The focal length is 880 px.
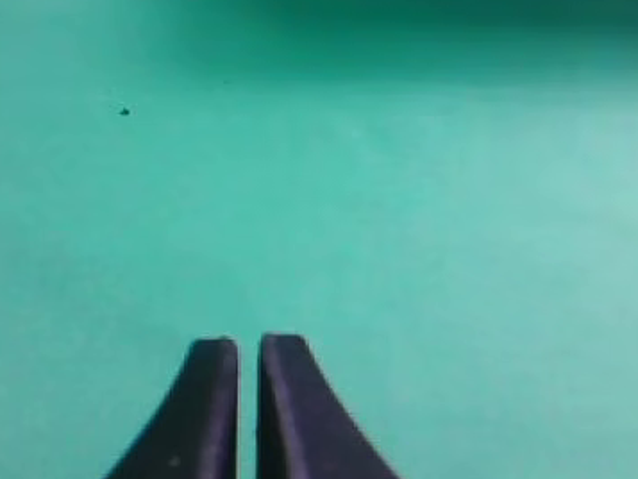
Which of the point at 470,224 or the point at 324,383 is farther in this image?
the point at 470,224

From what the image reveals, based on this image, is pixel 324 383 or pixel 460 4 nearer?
pixel 324 383

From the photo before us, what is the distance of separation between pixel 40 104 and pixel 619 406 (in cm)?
25.8

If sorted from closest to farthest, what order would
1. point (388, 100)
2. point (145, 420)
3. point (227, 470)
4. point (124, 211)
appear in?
point (227, 470) < point (145, 420) < point (124, 211) < point (388, 100)

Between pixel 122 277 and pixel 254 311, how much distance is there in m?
0.049

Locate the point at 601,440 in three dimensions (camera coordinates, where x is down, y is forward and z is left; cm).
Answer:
(6.0, 28.1, -8.4)

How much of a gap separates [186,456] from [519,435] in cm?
20.9

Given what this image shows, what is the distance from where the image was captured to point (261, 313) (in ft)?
0.992

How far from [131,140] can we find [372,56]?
5.32 inches

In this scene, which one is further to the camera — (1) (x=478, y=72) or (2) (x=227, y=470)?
(1) (x=478, y=72)

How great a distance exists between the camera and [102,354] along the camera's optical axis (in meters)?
0.282

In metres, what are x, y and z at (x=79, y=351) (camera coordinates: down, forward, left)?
(0.036, 0.282, 0.077)

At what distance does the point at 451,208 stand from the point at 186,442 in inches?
10.81

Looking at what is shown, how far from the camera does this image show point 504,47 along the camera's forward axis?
45.1 cm

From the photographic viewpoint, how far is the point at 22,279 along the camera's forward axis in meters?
0.301

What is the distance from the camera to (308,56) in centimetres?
42.7

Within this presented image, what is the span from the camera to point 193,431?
91 mm

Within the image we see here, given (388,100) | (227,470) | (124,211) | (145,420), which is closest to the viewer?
(227,470)

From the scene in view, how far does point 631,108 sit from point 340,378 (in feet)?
0.716

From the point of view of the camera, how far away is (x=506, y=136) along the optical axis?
393 millimetres

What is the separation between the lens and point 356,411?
27.7cm

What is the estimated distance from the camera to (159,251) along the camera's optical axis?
0.319 metres

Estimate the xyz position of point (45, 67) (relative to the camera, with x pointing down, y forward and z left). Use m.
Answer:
(-0.081, 0.400, 0.128)
